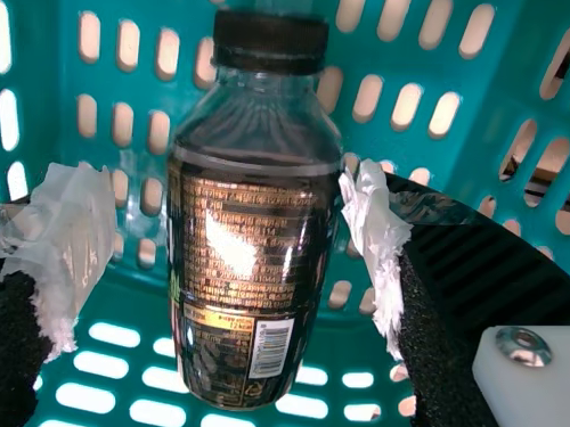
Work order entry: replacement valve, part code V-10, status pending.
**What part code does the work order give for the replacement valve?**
The part code for the replacement valve is V-10.

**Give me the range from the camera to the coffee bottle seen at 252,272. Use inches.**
6 in

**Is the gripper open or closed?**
The gripper is open.

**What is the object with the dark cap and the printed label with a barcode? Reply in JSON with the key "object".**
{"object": "bottle"}

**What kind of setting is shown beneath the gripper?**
The gripper is over the inside of a teal plastic basket with slotted holes.

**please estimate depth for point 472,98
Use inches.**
8 in

